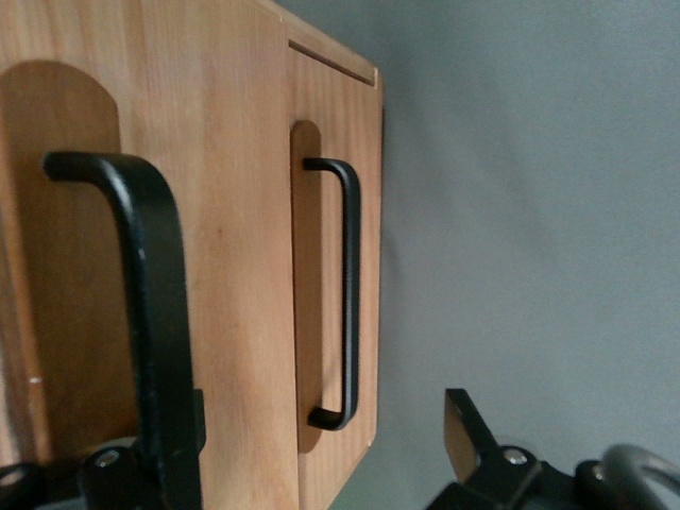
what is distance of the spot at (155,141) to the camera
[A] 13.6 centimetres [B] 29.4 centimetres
[A] 13.6 centimetres
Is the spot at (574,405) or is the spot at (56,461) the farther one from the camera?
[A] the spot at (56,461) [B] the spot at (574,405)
[B] the spot at (574,405)
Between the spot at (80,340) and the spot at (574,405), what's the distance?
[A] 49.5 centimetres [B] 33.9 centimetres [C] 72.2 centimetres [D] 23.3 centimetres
[B] 33.9 centimetres
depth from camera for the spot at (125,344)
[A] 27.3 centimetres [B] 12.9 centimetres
[B] 12.9 centimetres
